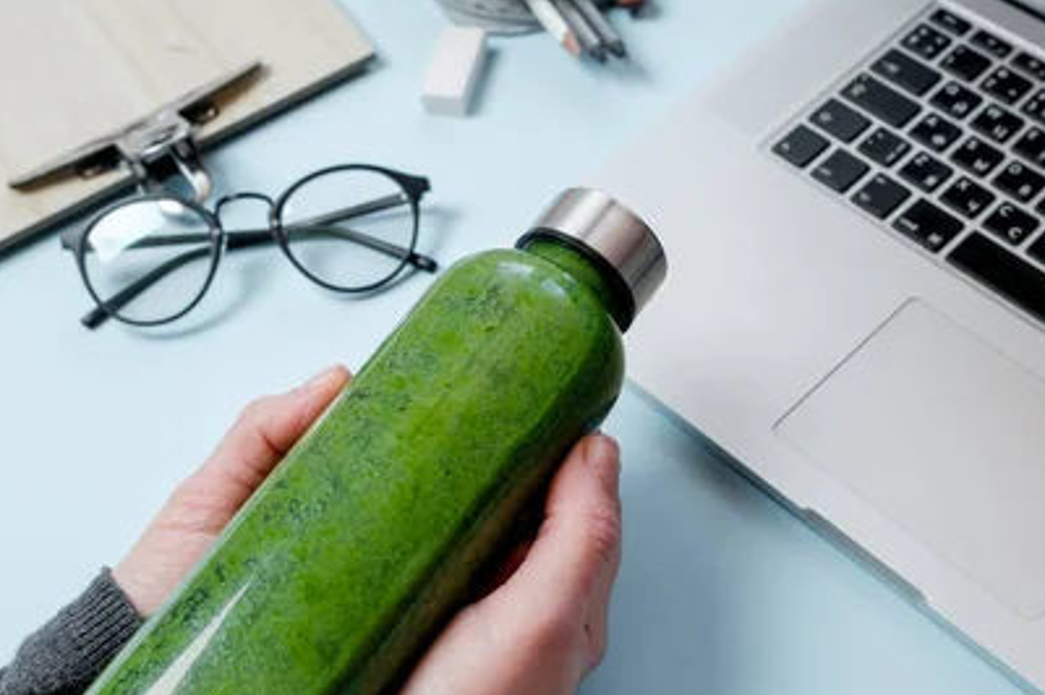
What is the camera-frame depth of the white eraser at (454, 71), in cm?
67.1
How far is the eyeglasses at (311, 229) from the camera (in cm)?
63.2
